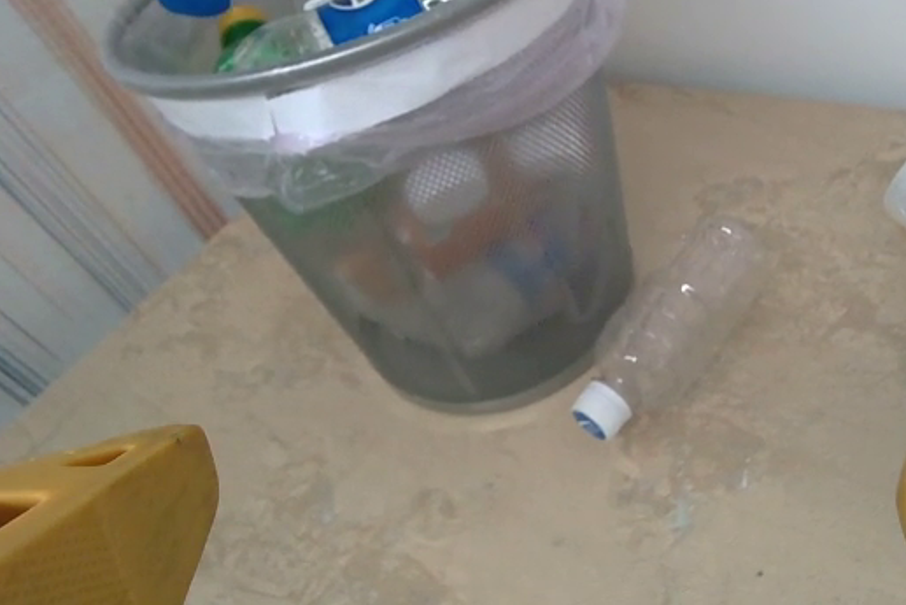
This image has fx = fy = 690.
Input: If this photo were rotated 360 degrees, which side would the white cap located at (601, 409) be on, right or left?
A: right B: left
Output: A
Input: Would the right arm have the shorter reach to the white cap located at (601, 409), if arms stood at the photo's left and right edges?
A: yes B: no
Output: A
